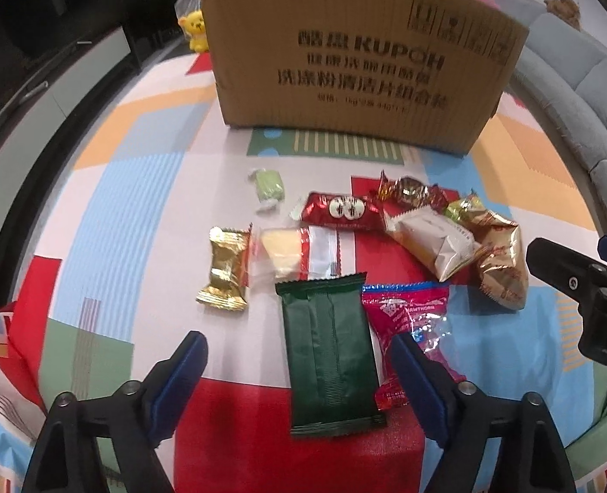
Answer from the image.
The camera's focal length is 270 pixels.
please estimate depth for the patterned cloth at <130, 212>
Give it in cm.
18.5 cm
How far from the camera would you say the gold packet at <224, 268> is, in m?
0.153 m
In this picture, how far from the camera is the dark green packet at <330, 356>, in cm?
13.1 cm
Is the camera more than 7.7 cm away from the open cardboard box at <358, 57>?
Yes
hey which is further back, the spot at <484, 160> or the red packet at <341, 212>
The spot at <484, 160>
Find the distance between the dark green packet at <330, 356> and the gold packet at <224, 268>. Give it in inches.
3.1 in
